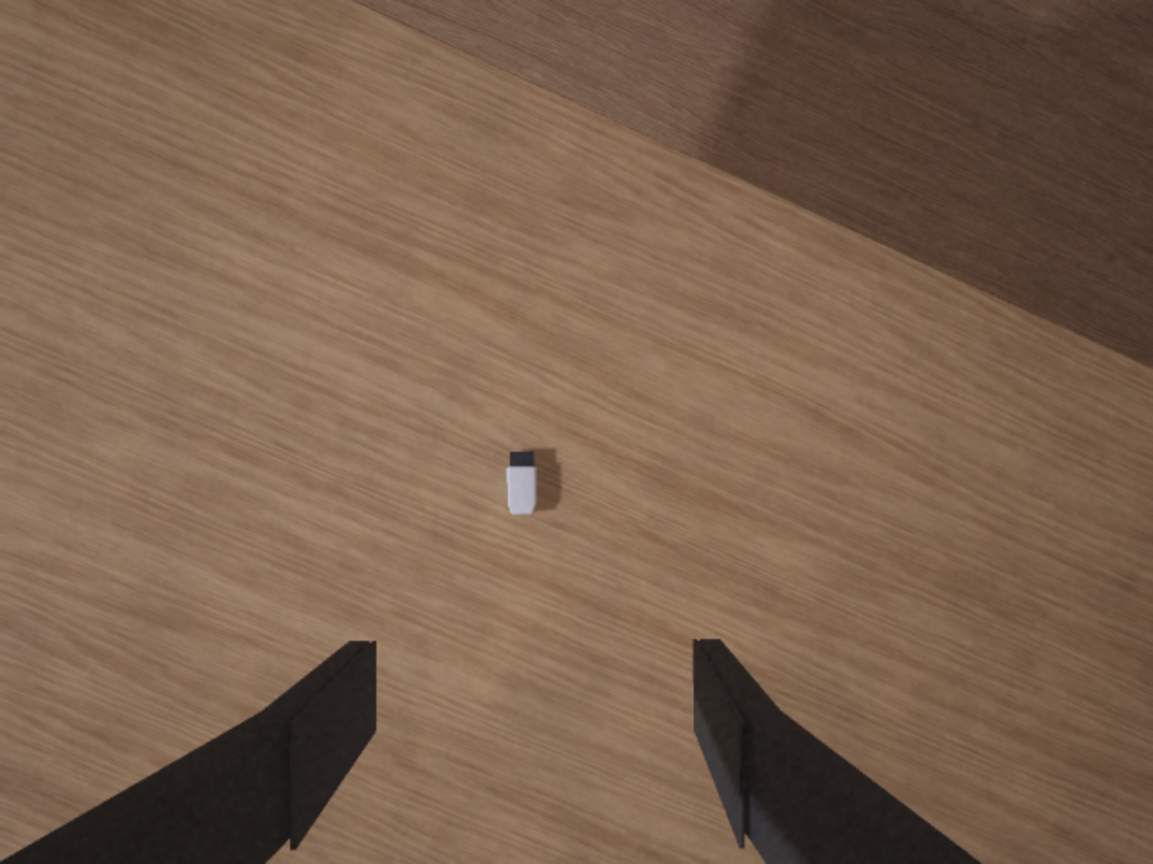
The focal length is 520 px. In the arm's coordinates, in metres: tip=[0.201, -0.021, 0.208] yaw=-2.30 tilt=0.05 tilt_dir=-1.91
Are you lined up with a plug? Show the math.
Plug: pixel (521, 483)
Going straight down, the gripper lands at: (547, 532)
Error right in the picture ≈ -0.015 m
Error up in the picture ≈ 0.031 m
Picture right, in the arm's axes = (cos(yaw), sin(yaw)) = (cos(-2.30), sin(-2.30)) = (-0.666, -0.746)
Picture up, in the arm's axes = (-sin(yaw), cos(yaw)) = (0.746, -0.666)
Move = error right × picture right + error up × picture up = -0.015 × (-0.666, -0.746) + 0.031 × (0.746, -0.666) = (0.033, -0.009) m
New position = tip + move = (0.201, -0.021) + (0.033, -0.009) = (0.234, -0.030) m
Length of the move = √(0.033² + (-0.009)²) = 0.034 m
Lined up (within 0.02 m)? 0.034 ≥ 0.02, so no
